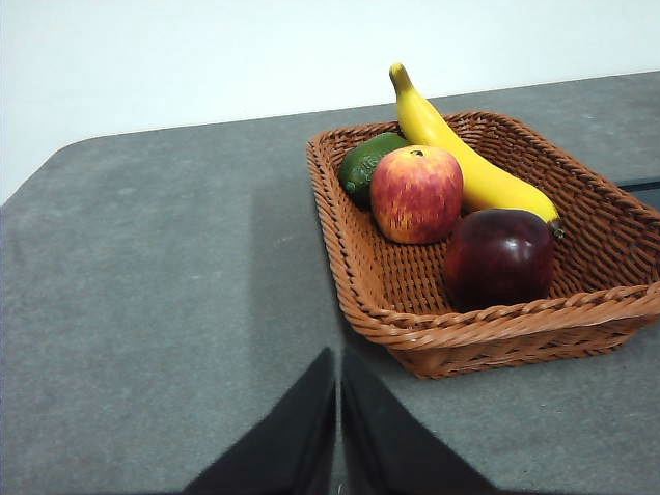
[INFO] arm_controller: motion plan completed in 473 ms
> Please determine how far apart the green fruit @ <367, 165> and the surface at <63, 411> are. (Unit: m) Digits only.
0.268
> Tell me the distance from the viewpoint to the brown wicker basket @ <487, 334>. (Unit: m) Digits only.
0.209
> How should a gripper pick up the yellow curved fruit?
Grip gently across its middle
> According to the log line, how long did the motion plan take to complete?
The motion plan took 473 ms to complete.
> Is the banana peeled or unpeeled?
Unpeeled
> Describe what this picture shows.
A brown wicker basket holding a banana, an avocado, a red-yellow apple and a dark maroon fruit sits on a grey surface, with dark gripper fingers at the bottom edge.
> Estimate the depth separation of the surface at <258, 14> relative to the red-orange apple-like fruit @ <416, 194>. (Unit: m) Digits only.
0.304
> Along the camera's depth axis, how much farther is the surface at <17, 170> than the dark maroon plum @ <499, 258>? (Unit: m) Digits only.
0.430
